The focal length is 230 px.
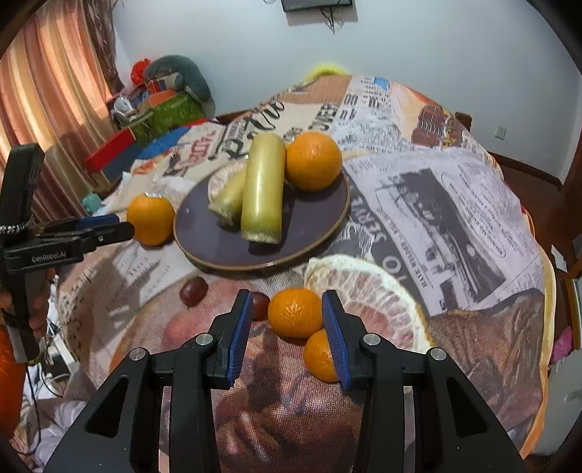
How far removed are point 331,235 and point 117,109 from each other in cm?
204.0

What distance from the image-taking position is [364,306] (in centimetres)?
13.6

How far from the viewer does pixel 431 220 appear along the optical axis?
0.646ft

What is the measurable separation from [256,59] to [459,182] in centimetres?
150.5

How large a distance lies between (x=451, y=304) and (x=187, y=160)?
1.426 feet

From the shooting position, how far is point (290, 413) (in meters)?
0.104

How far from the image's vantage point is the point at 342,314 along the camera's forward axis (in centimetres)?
9.6

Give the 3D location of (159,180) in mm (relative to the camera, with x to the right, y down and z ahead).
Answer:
(-225, -98, 335)

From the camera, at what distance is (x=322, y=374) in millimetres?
112

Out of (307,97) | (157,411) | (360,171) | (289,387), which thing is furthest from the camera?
(307,97)

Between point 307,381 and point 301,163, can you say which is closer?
point 307,381

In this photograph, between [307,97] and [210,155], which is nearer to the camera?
[210,155]

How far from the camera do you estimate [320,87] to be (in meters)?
0.502

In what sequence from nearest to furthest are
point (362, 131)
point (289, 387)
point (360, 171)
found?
point (289, 387), point (360, 171), point (362, 131)

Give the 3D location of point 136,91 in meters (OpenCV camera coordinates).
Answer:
(-1.224, -1.182, 1.222)

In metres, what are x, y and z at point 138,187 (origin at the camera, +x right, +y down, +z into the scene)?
(-0.313, -0.103, 0.384)

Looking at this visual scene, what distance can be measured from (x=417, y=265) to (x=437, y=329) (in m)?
0.056

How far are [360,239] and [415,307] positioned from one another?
8.2cm

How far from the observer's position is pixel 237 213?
0.217 m

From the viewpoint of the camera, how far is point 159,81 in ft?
3.845

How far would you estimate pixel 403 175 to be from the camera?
24.2cm

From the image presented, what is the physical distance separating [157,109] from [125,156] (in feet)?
1.748

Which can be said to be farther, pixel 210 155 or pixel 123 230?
pixel 210 155
